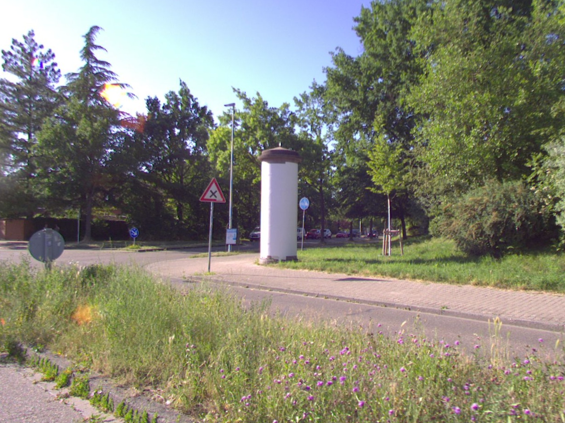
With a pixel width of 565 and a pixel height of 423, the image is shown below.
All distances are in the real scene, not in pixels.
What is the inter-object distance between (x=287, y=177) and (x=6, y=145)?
3150 centimetres

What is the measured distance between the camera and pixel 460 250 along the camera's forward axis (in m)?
15.2

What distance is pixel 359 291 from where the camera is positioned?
10733 millimetres

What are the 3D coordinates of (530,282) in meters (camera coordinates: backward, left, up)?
(-10.49, -5.83, -1.63)

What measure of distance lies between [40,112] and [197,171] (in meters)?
14.9

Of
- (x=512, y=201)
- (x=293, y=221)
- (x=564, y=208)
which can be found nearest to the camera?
(x=564, y=208)

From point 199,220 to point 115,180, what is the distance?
13.0 metres

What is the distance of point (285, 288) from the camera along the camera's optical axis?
11.4 meters

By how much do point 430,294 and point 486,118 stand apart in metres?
12.5

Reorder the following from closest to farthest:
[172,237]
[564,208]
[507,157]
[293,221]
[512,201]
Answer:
[564,208]
[512,201]
[293,221]
[507,157]
[172,237]

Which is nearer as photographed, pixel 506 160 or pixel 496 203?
pixel 496 203

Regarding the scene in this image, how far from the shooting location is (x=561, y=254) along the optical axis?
1276 centimetres

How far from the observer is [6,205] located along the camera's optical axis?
40349 millimetres

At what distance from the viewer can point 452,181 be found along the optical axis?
20.5 meters

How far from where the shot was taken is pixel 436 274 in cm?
1190

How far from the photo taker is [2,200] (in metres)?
40.5

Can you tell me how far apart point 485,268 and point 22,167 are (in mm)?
39629

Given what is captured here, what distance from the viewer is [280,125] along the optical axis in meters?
29.9

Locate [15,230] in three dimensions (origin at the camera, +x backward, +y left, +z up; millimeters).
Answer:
(-42974, 23890, -1642)

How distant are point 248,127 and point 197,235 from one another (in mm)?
22858

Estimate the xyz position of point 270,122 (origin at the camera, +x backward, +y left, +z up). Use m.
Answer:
(-31.78, 0.81, 5.94)

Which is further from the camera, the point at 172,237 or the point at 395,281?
the point at 172,237
